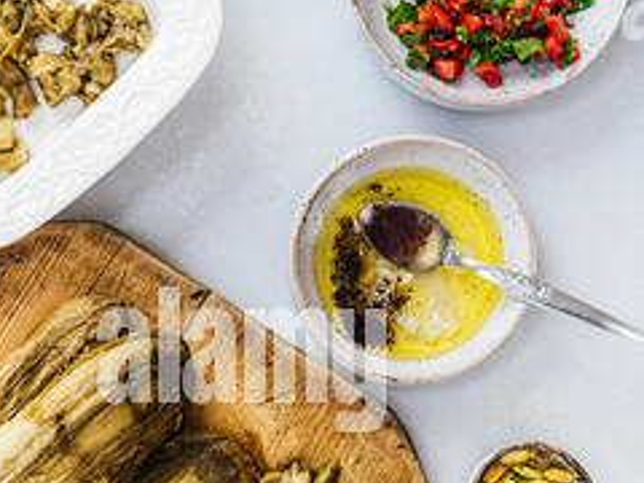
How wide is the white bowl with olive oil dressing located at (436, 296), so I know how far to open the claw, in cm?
About 12.5 centimetres, judging by the image.
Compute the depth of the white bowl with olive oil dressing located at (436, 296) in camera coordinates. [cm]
That's 76.7 centimetres.
